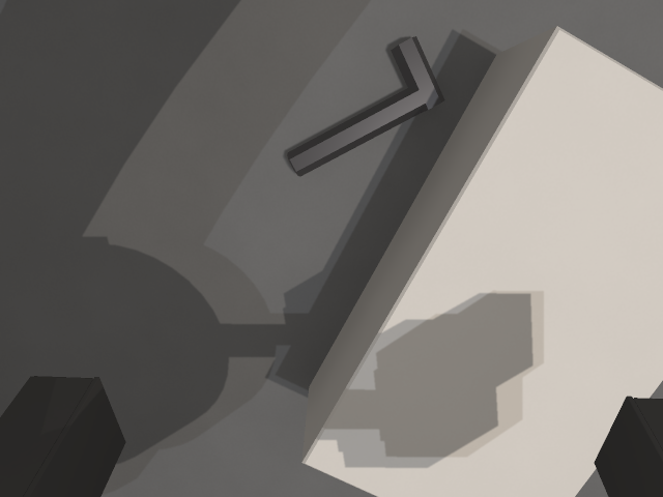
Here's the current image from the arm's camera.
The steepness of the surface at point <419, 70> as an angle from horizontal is 1°.
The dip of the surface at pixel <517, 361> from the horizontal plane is 0°.
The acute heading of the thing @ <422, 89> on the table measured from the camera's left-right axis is 28°.
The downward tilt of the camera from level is 76°.
